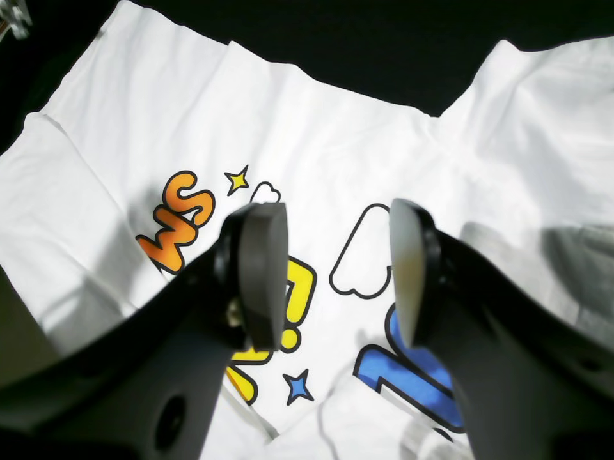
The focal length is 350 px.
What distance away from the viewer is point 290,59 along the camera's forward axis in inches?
11.40

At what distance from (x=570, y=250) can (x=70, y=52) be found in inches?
19.20

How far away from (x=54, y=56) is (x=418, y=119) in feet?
1.29

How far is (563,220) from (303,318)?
17.2 centimetres

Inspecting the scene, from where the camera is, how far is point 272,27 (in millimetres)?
304

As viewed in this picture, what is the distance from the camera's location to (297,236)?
254 millimetres

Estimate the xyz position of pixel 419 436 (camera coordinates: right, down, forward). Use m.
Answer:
(0.065, 0.119, 0.196)

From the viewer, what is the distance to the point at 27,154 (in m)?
0.37

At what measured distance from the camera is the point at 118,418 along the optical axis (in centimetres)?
5.5

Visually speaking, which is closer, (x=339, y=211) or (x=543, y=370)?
(x=543, y=370)

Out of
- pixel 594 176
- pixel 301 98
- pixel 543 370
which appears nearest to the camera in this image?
pixel 543 370

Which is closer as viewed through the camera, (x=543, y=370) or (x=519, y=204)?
(x=543, y=370)

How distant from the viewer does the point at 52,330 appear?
299 millimetres

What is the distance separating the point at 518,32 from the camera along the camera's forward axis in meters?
0.23

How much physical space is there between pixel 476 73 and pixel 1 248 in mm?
430

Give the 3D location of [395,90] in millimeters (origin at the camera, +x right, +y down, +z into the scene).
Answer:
(65, -102, 252)

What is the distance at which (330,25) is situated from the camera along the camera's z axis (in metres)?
0.28

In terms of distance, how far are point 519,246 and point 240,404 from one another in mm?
206

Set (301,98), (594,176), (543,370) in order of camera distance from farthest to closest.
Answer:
(301,98) > (594,176) > (543,370)

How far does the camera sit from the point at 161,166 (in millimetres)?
310

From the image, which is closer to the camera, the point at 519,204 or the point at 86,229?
the point at 519,204

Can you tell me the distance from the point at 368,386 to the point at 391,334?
34 mm

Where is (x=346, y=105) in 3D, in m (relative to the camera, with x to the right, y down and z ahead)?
(0.031, -0.094, 0.264)
